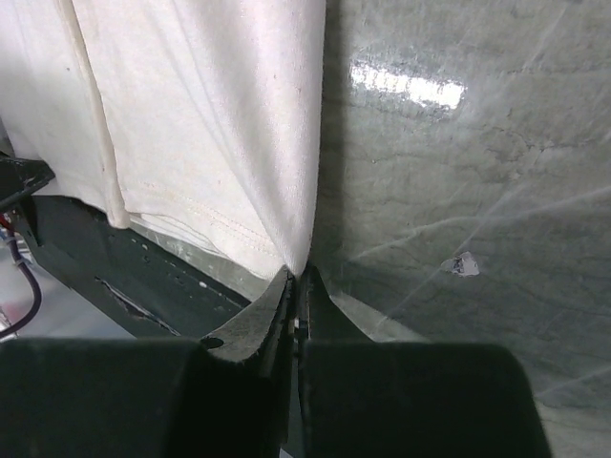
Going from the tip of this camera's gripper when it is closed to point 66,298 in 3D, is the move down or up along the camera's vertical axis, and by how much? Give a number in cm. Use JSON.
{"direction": "down", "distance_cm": 5.6}

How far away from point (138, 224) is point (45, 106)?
86 mm

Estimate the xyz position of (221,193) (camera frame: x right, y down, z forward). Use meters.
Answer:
(-0.039, -0.014, 0.160)

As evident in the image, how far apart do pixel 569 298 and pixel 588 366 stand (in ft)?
0.079

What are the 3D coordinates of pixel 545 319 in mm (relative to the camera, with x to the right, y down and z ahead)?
(68, 27, 108)

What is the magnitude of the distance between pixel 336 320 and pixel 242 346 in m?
0.026

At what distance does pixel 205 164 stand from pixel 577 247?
0.434ft

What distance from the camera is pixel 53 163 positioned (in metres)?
0.244

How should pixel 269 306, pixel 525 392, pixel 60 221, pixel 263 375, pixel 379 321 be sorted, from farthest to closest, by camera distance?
pixel 60 221
pixel 379 321
pixel 269 306
pixel 263 375
pixel 525 392

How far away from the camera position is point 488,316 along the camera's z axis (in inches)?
4.66

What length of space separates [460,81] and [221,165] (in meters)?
0.096

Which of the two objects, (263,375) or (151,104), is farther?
(151,104)

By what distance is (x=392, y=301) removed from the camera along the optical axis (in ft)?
0.455

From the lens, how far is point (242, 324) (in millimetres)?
87

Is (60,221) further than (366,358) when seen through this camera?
Yes

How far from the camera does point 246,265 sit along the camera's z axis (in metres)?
0.173

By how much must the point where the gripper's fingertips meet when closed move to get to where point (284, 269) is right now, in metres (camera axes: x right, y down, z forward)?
(-0.005, -0.003, -0.013)

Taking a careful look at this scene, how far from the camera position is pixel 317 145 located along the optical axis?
0.120 metres

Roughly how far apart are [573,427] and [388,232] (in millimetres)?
87

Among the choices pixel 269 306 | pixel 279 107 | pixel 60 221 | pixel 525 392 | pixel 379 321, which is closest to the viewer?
pixel 525 392

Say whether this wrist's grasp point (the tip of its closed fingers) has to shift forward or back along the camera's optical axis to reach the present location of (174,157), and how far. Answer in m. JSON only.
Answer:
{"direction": "forward", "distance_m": 0.020}

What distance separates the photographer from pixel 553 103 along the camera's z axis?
3.27 inches

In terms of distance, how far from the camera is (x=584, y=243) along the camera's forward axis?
0.093m

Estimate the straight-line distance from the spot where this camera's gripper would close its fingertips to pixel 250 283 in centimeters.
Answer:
4.7

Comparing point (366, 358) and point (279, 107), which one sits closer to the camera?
point (366, 358)

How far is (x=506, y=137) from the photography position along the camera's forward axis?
3.61 inches

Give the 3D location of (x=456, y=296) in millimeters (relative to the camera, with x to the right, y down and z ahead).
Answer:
(47, 23, 122)
